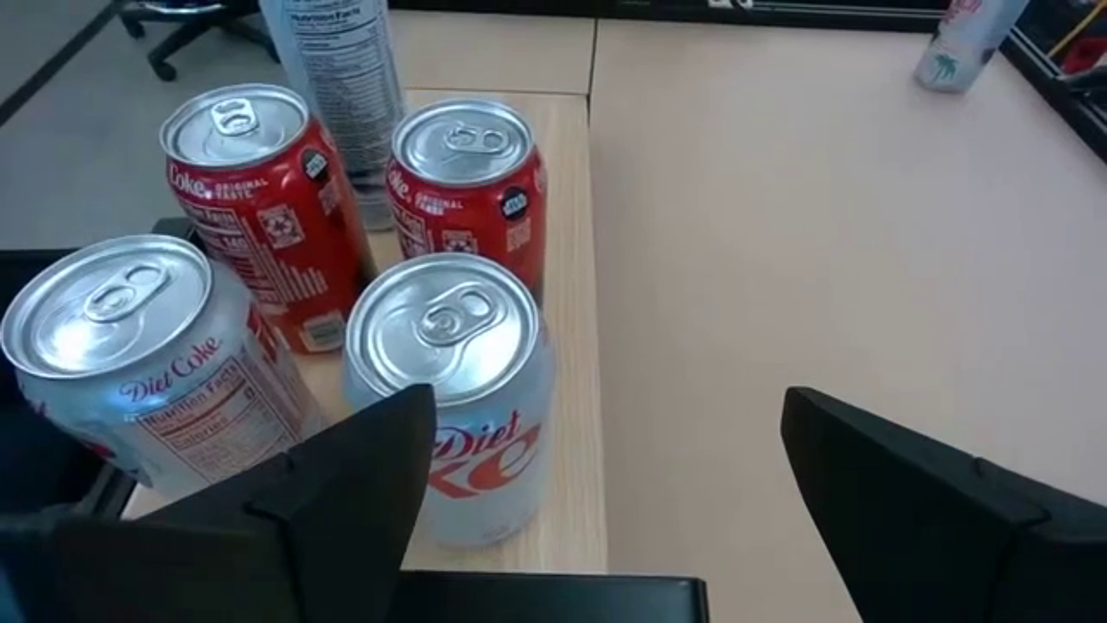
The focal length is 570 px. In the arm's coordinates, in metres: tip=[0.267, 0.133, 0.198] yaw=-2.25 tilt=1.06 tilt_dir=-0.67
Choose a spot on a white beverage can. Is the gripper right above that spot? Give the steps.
White beverage can: pixel (332, 37)
Where the gripper would land: below the image
Gap right in the image ≈ -0.118 m
Gap up in the image ≈ 0.212 m
Image right, in the arm's axes = (cos(yaw), sin(yaw)) = (cos(-2.25), sin(-2.25)) = (-0.628, -0.778)
Image up, in the arm's axes = (-sin(yaw), cos(yaw)) = (0.778, -0.628)
Move = gap right × image right + gap up × image up = -0.118 × (-0.628, -0.778) + 0.212 × (0.778, -0.628) = (0.239, -0.041) m
Target = tip + move = (0.267, 0.133) + (0.239, -0.041) = (0.506, 0.092) m
Length of the move = √(0.239² + (-0.041)²) = 0.242 m
Lined up (within 0.02 m)? 0.242 ≥ 0.02, so no
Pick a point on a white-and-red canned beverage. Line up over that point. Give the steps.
White-and-red canned beverage: pixel (156, 369)
Where the gripper would land: below the image
Gap right in the image ≈ -0.132 m
Gap up in the image ≈ 0.038 m
Image right, in the arm's axes = (cos(yaw), sin(yaw)) = (cos(-2.25), sin(-2.25)) = (-0.628, -0.778)
Image up, in the arm's axes = (-sin(yaw), cos(yaw)) = (0.778, -0.628)
Move = gap right × image right + gap up × image up = -0.132 × (-0.628, -0.778) + 0.038 × (0.778, -0.628) = (0.112, 0.079) m
Target = tip + move = (0.267, 0.133) + (0.112, 0.079) = (0.379, 0.212) m
Length of the move = √(0.112² + 0.079²) = 0.137 m
Lined up to begin with (within 0.02 m)? 0.137 ≥ 0.02, so no
